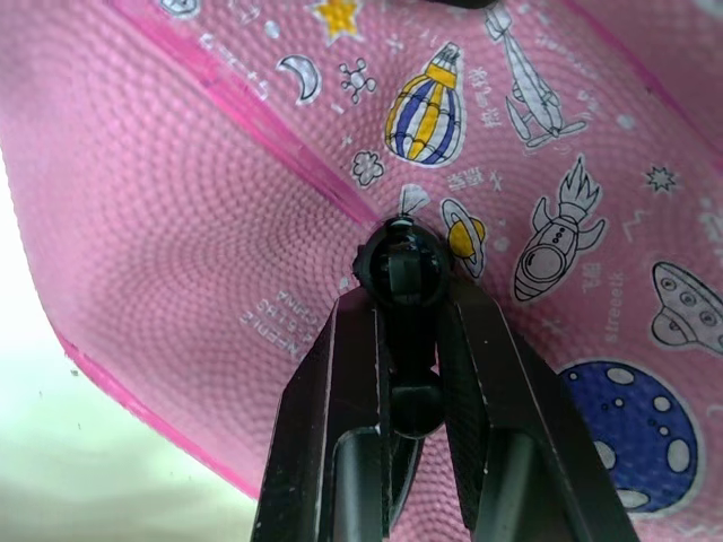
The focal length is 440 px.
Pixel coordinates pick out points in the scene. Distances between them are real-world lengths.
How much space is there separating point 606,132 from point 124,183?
0.080 metres

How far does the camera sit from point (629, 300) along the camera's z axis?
0.250 ft

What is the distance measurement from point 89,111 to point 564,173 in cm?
7.9

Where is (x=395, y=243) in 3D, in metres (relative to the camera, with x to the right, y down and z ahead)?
(0.007, -0.005, 0.088)

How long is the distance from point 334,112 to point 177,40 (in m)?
0.026

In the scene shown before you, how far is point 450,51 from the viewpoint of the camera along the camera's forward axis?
7.6 centimetres

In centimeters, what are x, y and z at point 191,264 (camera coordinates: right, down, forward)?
(-3.3, -0.1, 8.6)

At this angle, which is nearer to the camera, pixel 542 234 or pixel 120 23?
pixel 120 23

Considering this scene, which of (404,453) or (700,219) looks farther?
(404,453)

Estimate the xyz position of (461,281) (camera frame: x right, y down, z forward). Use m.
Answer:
(0.020, 0.003, 0.089)

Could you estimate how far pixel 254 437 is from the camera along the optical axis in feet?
0.311

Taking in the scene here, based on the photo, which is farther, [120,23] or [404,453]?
[404,453]

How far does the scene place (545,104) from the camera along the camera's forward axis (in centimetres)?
7.5

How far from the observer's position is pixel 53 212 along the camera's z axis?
0.080m

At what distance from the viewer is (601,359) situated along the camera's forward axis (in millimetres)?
78

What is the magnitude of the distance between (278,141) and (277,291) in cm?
3.3

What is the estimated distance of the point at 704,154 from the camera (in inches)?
2.65

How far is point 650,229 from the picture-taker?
0.073m

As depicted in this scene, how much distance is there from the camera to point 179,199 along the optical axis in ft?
0.246

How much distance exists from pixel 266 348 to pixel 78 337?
0.127 feet
